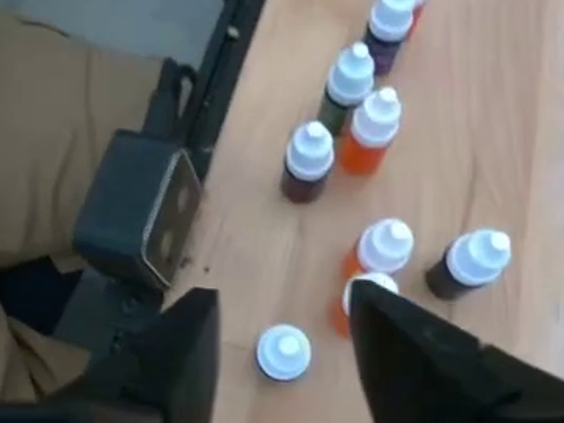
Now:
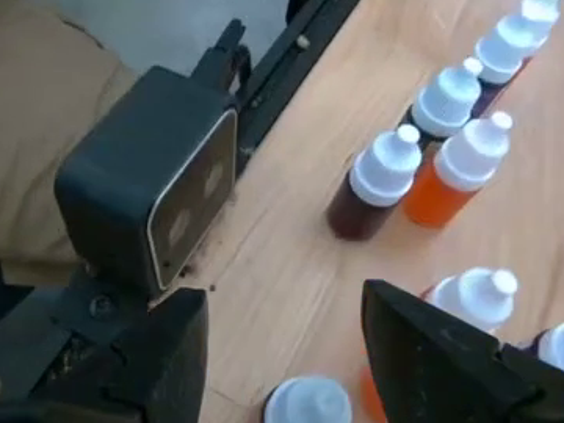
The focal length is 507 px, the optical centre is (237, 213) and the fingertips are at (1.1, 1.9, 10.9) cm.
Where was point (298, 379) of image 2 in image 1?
[276, 328]
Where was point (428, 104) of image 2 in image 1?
[336, 83]
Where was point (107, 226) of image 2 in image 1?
[117, 262]
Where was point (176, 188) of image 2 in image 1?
[156, 224]
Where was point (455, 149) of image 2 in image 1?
[362, 120]
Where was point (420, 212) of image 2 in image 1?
[352, 166]
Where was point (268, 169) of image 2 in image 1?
[228, 160]
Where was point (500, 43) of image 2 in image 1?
[387, 10]
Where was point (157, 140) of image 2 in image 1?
[134, 194]
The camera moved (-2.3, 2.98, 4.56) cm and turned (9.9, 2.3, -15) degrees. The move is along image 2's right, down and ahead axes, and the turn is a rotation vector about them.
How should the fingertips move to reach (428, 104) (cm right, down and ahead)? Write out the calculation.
Same point in image 1: (336, 83)
Lens distortion: small
Corrected for the turn = (336, 83) rotated by (-9.9, -2.3, 15) degrees = (331, 199)
Parallax in x = 331 - 428 = -97 px
Pixels from centre = 331 - 237 = 94 px
Depth = (focal length · move right - pixels from centre · move ahead) / parallax = (507 · (-2.3) - 94 · 4.56) / (-97) = (-1166.1 - 428.64) / (-97) = -1594.74 / (-97) = 16.4 cm
Right of the camera = (x - centre x) · depth / focal length = (428 - 237) · 16.4 / 507 = 6.2 cm
Down from the camera = (y - centre y) · depth / focal length = (104 - 213) · 16.4 / 507 = -3.5 cm
Offset = (right, down, depth) - fingertips = (6.2, -3.5, 16.4) - (1.1, 1.9, 10.9) = (5.1, -5.4, 5.5) cm
Would closing now pinch that exact spot? no
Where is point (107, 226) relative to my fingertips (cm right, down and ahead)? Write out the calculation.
Same point in image 1: (117, 262)
Lens distortion: small
Corrected for the turn = (117, 262) rotated by (-9.9, -2.3, 15) degrees = (71, 316)
Parallax in y = 316 - 226 = 90 px
Pixels from centre = 316 - 213 = 103 px
Depth = (focal length · move down - pixels from centre · move ahead) / parallax = (507 · 2.98 - 103 · 4.56) / 90 = (1510.86 - 469.68) / 90 = 1041.18 / 90 = 11.6 cm
Right of the camera = (x - centre x) · depth / focal length = (107 - 237) · 11.6 / 507 = -3.0 cm
Down from the camera = (y - centre y) · depth / focal length = (226 - 213) · 11.6 / 507 = 0.3 cm
Offset = (right, down, depth) - fingertips = (-3.0, 0.3, 11.6) - (1.1, 1.9, 10.9) = (-4.1, -1.6, 0.7) cm
Would closing now pinch that exact spot? maybe
